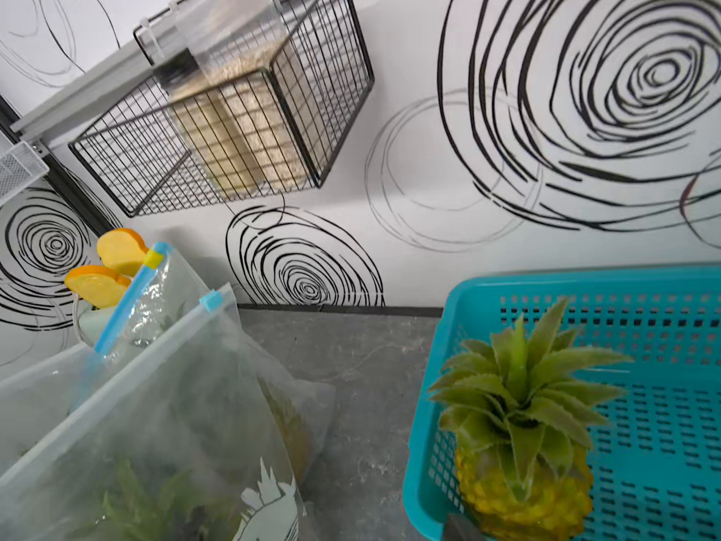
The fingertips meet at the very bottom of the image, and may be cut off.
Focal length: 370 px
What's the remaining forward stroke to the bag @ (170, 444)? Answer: 12.0 centimeters.
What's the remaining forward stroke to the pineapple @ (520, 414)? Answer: 11.2 centimeters.
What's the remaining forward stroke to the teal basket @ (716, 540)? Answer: 12.3 centimeters.
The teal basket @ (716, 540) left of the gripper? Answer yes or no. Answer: No.
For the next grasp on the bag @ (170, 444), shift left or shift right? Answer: Left.
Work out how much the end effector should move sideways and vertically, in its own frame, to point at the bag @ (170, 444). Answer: Left 10.2 centimeters, then down 8.7 centimeters.
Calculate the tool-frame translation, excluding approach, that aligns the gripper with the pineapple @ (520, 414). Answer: Right 11.7 centimeters, then down 5.6 centimeters.
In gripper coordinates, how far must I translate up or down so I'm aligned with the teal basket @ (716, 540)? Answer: Down 17.8 centimeters.
